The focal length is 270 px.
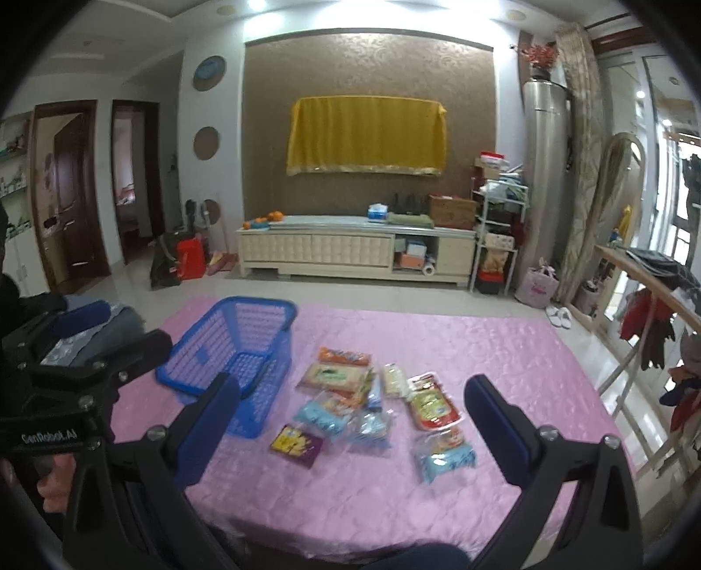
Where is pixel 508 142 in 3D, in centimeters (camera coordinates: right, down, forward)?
(123.1, -113.2, 162.7)

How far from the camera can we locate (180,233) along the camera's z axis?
1853 millimetres

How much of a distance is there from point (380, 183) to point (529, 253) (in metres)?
1.219

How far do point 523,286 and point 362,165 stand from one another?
1448mm

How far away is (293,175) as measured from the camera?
1.879m

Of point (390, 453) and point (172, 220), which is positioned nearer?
point (390, 453)

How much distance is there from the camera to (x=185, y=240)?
5.992ft

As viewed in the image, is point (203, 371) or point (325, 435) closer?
point (325, 435)

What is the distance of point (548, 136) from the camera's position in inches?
49.64

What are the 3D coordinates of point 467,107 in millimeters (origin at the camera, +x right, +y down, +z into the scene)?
(877, -1357, 1574)

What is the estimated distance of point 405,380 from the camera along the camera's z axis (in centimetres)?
46.7

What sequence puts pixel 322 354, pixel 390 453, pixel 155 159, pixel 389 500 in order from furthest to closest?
pixel 155 159 > pixel 322 354 > pixel 390 453 > pixel 389 500

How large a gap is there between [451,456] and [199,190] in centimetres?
249.8

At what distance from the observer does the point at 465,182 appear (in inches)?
72.42

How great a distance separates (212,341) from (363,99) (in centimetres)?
187.1

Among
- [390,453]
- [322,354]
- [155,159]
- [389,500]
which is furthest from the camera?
[155,159]

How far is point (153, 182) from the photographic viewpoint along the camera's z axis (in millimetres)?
2700

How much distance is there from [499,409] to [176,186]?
381.3 centimetres

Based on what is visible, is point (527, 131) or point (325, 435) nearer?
point (325, 435)

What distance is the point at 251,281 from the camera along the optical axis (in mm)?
1909

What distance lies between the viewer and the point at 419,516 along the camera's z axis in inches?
9.47

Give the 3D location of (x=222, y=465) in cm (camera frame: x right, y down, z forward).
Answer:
(-19.0, 26.3, 29.6)

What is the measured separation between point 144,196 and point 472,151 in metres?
3.926
